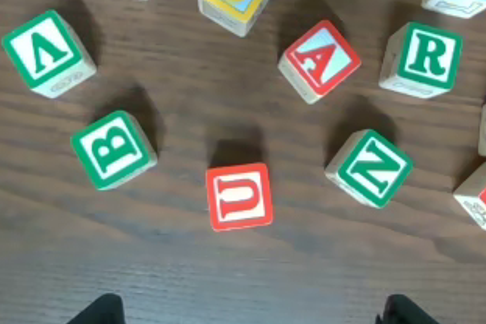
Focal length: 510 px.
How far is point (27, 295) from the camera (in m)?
0.268
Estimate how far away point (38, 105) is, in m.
0.274
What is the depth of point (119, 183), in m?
0.255
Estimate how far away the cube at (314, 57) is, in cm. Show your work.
Real size ≈ 3.0 cm
Edges: (299, 39), (337, 85)
Size in the image = √((337 − 299)² + (85 − 39)²) = 60 px
Distance from the camera = focal length × real size ÷ size in the image = 510 × 3.0 ÷ 60 = 25.5 cm
